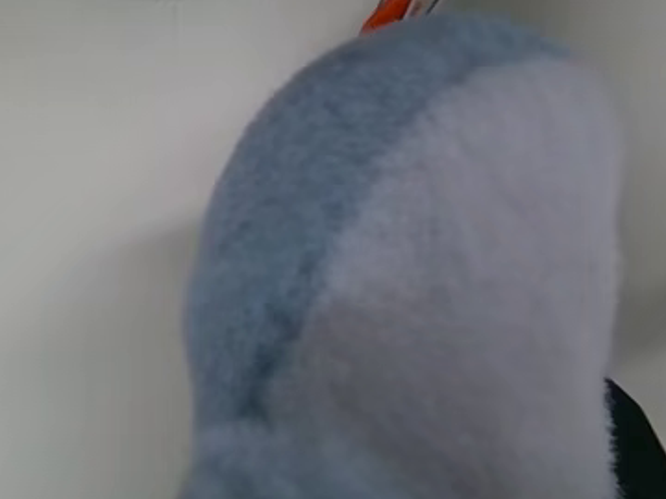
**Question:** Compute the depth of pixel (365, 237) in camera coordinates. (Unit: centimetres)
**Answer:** 6.6 centimetres from the camera.

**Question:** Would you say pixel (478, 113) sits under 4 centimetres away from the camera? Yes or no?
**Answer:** no

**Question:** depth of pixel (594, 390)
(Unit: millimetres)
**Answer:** 72 millimetres or so.

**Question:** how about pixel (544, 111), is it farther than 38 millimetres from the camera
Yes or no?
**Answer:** yes

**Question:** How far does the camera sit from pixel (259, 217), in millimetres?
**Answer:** Estimated at 70 millimetres.

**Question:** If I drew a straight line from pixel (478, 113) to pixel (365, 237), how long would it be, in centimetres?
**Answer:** The distance is about 1.7 centimetres.

